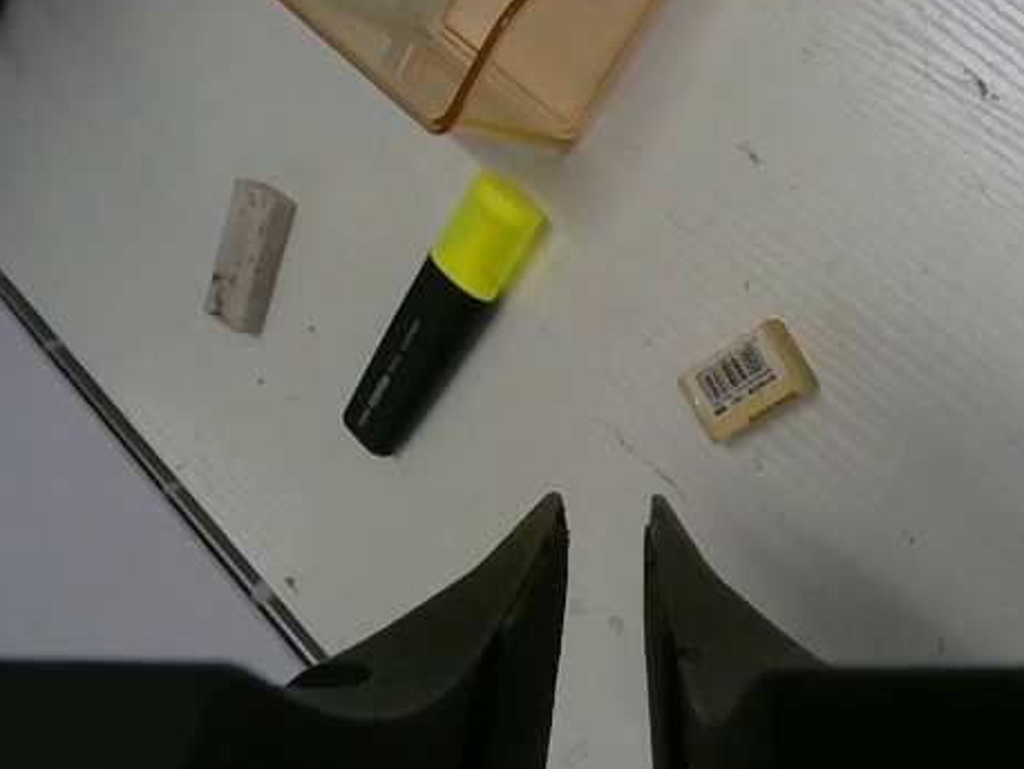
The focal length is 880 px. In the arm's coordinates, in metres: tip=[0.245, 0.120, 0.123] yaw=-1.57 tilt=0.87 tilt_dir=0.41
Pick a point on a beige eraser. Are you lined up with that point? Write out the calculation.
Beige eraser: at (759, 372)
Where the gripper would land if lowered vertically: (789, 439)
Error right in the picture ≈ -0.006 m
Error up in the picture ≈ 0.020 m
Picture right, in the arm's axes = (cos(yaw), sin(yaw)) = (cos(-1.57), sin(-1.57)) = (0.001, -1.000)
Picture up, in the arm's axes = (-sin(yaw), cos(yaw)) = (1.000, 0.001)
Move = error right × picture right + error up × picture up = -0.006 × (0.001, -1.000) + 0.020 × (1.000, 0.001) = (0.020, 0.006) m
Target = tip + move = (0.245, 0.120) + (0.020, 0.006) = (0.265, 0.126) m
Length of the move = √(0.020² + 0.006²) = 0.021 m
Lined up (within 0.02 m)? 0.021 ≥ 0.02, so no
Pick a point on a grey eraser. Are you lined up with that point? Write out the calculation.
Grey eraser: at (262, 213)
Where the gripper would land if lowered vertically: (789, 439)
Error right in the picture ≈ -0.194 m
Error up in the picture ≈ 0.071 m
Picture right, in the arm's axes = (cos(yaw), sin(yaw)) = (cos(-1.57), sin(-1.57)) = (0.001, -1.000)
Picture up, in the arm's axes = (-sin(yaw), cos(yaw)) = (1.000, 0.001)
Move = error right × picture right + error up × picture up = -0.194 × (0.001, -1.000) + 0.071 × (1.000, 0.001) = (0.071, 0.194) m
Target = tip + move = (0.245, 0.120) + (0.071, 0.194) = (0.316, 0.314) m
Length of the move = √(0.071² + 0.194²) = 0.207 m
Lined up (within 0.02 m)? 0.207 ≥ 0.02, so no
